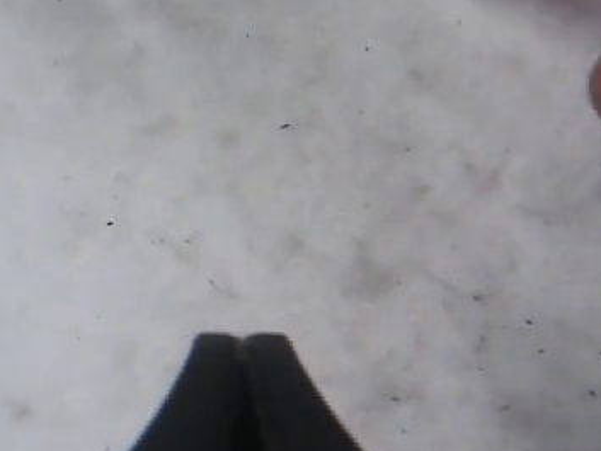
Input: What is the distance between the surface at (40, 230) and the surface at (327, 222), measured point to point? A rough figure will do.
Output: 10 cm.
Input: What's the distance to the surface at (426, 55) from the camera position? A rough figure will do.
Output: 25 cm.
Input: Depth check: is the surface at (268, 368) in front of the surface at (327, 222) from the camera's point of view? Return a boolean.
Output: True
Input: depth from camera for the surface at (407, 273)
A rough figure will do.
Output: 25 cm.
Input: How far is the surface at (549, 11) from me, looking through this camera? A rough figure will do.
Output: 24 cm.
Input: Compute the depth of the surface at (315, 317) in camera coordinates. A rough figure will do.
Output: 26 cm.
Input: please estimate depth for the surface at (40, 230)
A rough figure will do.
Output: 28 cm.
